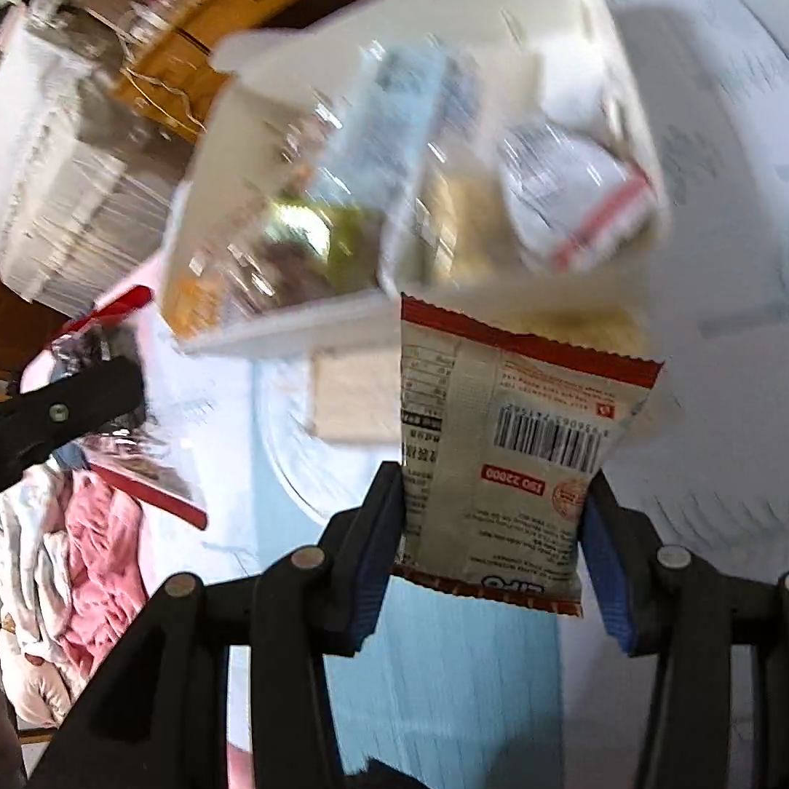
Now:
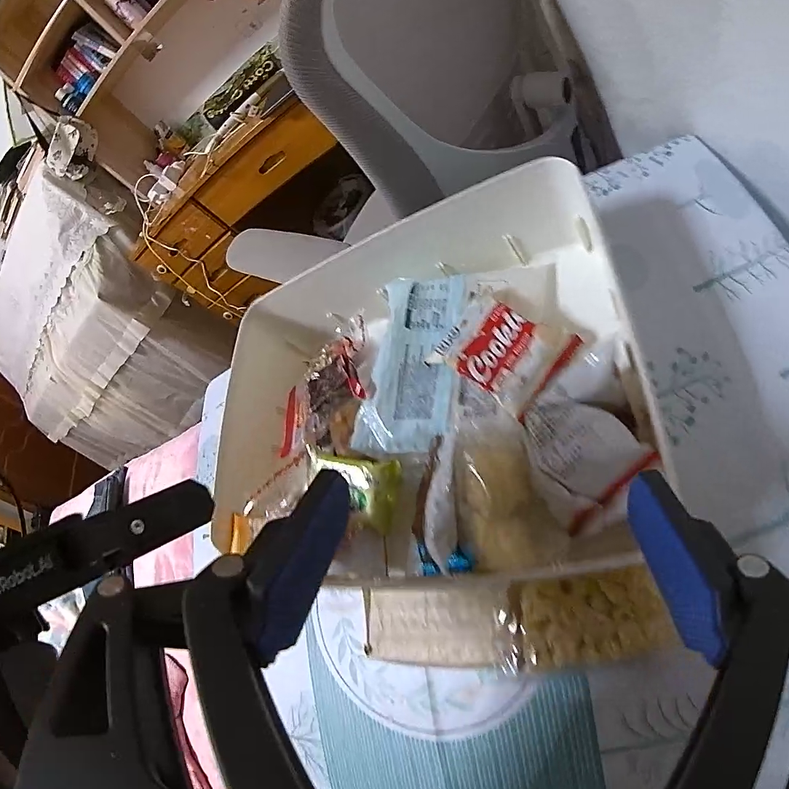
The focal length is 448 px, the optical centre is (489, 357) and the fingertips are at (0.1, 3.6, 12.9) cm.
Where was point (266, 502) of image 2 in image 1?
[220, 259]
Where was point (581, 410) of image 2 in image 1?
[568, 139]
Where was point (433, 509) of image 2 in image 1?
[395, 242]
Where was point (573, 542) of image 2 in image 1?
[548, 277]
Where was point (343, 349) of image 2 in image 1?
[322, 128]
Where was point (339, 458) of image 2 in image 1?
[299, 204]
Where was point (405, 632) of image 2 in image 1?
[349, 402]
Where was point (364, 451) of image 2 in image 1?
[325, 202]
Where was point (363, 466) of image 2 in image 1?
[322, 212]
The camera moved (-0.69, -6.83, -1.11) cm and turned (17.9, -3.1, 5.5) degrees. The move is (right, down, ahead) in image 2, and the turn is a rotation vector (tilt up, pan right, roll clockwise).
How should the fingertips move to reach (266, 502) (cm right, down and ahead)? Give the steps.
In image 1: (220, 259)
Lens distortion: too large to triangulate
Estimated depth ≈ 26.5 cm
Right of the camera ≈ -15.1 cm
Down from the camera ≈ 9.9 cm
From the fingertips = (right, down, depth) − fingertips = (-15.1, 9.9, 26.5) − (0.1, 3.6, 12.9) = (-15.2, 6.3, 13.6) cm
Between the fingers? no
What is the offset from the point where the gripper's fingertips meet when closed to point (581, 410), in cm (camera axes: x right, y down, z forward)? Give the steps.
In image 1: (568, 139)
Lens distortion: too large to triangulate
Estimated depth ≈ 21.7 cm
Right of the camera = (x − centre x) × depth ÷ focal length = (581 − 489) × 21.7 ÷ 448 = 4.5 cm
Down from the camera = (y − centre y) × depth ÷ focal length = (410 − 357) × 21.7 ÷ 448 = 2.6 cm
From the fingertips = (right, down, depth) − fingertips = (4.5, 2.6, 21.7) − (0.1, 3.6, 12.9) = (4.4, -1.0, 8.8) cm
Between the fingers? no
